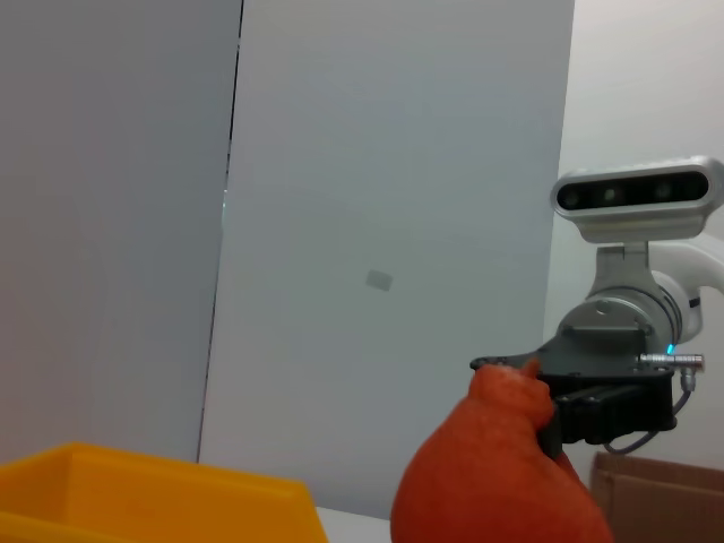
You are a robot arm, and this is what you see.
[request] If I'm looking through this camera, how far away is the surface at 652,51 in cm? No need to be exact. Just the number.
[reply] 213
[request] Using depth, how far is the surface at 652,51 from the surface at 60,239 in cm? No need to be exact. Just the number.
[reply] 205
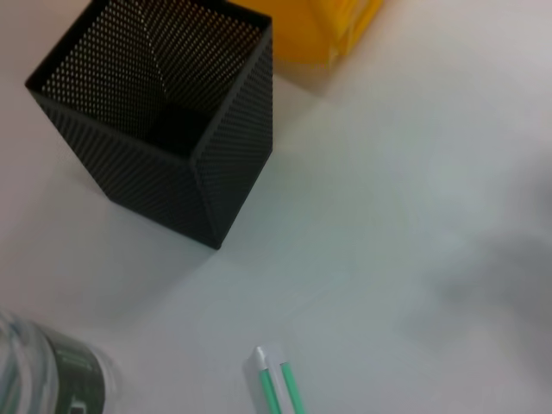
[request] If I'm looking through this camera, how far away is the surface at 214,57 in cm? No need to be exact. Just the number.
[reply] 25
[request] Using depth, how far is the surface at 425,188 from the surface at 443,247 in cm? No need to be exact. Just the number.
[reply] 4
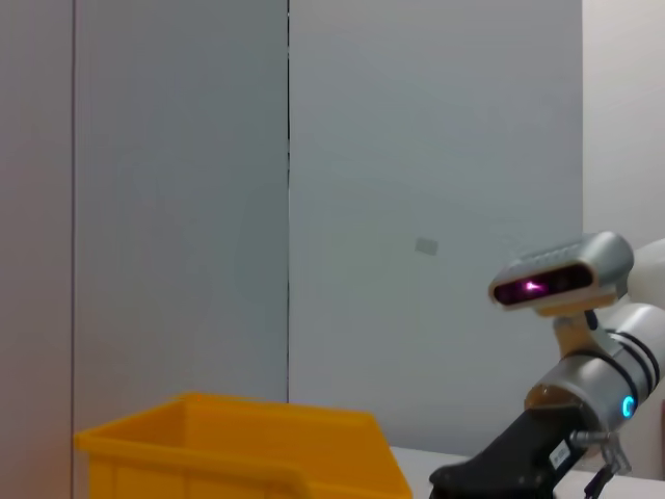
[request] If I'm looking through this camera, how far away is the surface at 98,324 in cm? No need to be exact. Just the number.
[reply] 56
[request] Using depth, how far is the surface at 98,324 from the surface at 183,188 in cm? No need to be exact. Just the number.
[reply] 18
